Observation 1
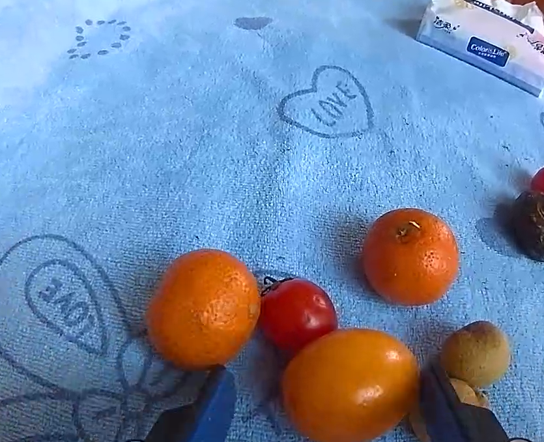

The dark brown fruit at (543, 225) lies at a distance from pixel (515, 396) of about 9.0 centimetres.
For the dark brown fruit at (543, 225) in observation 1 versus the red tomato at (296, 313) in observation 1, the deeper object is the dark brown fruit.
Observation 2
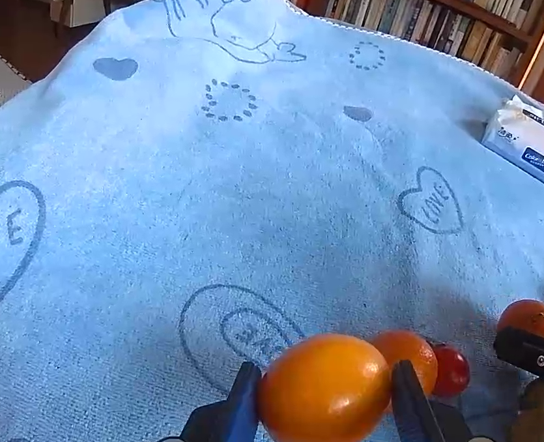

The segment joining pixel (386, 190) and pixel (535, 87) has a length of 132.7 centimetres.
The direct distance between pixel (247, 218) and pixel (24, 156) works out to 14.1 centimetres.
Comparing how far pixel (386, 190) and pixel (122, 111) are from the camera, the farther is pixel (386, 190).
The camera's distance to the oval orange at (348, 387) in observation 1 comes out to 9.9 centimetres.
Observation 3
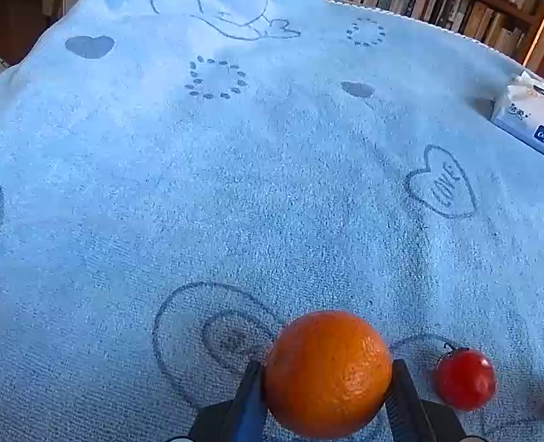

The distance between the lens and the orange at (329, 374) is 9.4 centimetres.
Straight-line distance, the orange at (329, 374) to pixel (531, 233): 23.1 centimetres.
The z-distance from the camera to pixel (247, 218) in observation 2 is 24.5 centimetres.
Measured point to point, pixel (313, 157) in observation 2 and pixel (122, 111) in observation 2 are 14.5 centimetres apart.
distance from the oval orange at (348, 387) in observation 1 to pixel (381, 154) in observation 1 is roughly 14.7 centimetres
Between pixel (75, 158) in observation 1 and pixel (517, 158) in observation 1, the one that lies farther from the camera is pixel (517, 158) in observation 1.
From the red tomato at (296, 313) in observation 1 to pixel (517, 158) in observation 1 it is 20.2 centimetres.
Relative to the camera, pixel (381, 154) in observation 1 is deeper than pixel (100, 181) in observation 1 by 3.1 centimetres.
